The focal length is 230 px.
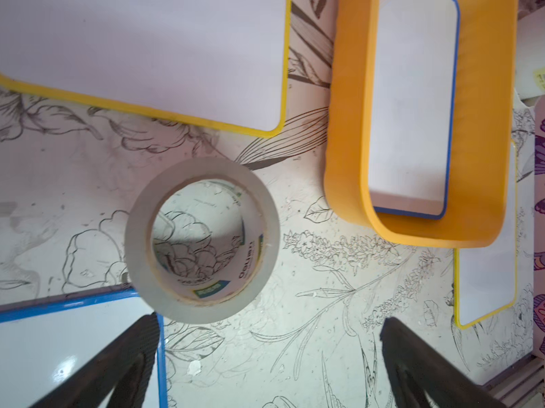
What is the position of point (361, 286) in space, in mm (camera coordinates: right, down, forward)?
(108, 94, 282)

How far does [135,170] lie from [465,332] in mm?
530

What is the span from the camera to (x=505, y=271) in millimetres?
446

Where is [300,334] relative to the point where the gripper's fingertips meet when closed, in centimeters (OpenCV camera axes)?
(3.0, 8.0, 14.8)

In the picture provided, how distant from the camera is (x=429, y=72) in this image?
31.6 centimetres

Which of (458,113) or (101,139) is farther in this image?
(458,113)

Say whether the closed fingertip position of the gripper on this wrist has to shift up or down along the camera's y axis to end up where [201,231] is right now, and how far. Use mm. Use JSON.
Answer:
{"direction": "up", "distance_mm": 27}

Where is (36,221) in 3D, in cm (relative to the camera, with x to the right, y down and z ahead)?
(-15.6, 1.1, 15.0)

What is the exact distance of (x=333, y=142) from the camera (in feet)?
0.734

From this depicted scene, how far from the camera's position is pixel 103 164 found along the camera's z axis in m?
0.165

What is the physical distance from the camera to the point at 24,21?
14.3 cm

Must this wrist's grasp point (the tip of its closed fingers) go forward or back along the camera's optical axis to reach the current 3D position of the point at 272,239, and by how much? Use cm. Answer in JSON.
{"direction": "forward", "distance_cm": 7.7}

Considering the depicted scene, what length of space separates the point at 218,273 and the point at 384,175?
0.718ft

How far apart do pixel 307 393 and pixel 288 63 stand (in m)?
0.325

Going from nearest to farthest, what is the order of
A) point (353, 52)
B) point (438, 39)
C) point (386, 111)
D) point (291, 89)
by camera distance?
1. point (353, 52)
2. point (291, 89)
3. point (386, 111)
4. point (438, 39)

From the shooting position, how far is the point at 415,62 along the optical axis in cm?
30.2

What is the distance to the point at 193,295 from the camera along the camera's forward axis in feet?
0.516

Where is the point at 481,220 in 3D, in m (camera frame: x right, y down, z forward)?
(0.267, 0.020, 0.295)

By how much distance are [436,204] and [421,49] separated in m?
0.201

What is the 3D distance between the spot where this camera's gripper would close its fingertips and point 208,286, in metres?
0.097

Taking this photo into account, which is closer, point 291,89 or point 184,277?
point 184,277

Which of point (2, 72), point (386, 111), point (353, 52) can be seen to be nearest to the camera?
point (2, 72)

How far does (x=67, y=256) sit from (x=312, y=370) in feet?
0.814

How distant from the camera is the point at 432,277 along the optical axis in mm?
347

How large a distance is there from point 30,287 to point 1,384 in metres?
0.058

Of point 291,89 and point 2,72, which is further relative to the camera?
point 291,89

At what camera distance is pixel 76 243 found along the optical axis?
0.160 meters
